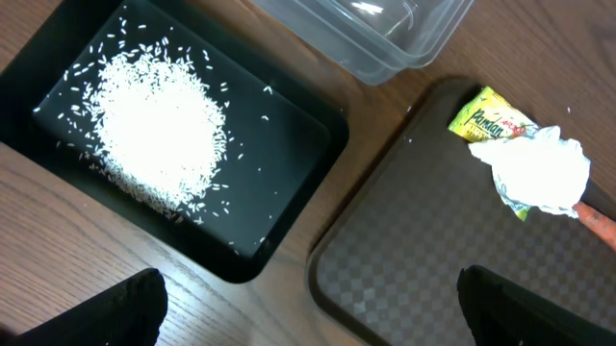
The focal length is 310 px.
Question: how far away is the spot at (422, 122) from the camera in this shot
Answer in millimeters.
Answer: 346

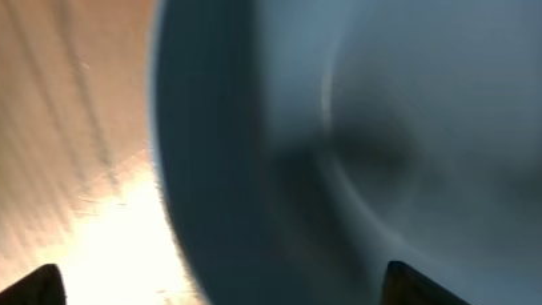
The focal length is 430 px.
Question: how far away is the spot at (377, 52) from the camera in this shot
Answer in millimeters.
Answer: 139

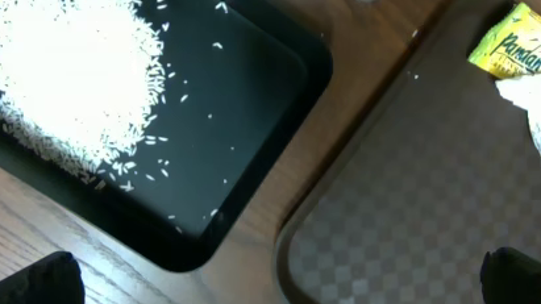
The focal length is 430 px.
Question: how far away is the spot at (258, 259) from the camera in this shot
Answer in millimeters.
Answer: 332

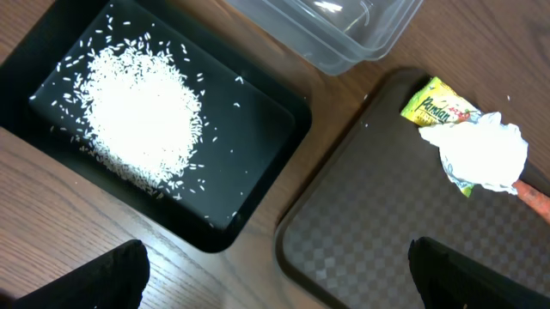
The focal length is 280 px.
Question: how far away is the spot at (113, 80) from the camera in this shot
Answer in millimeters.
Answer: 302

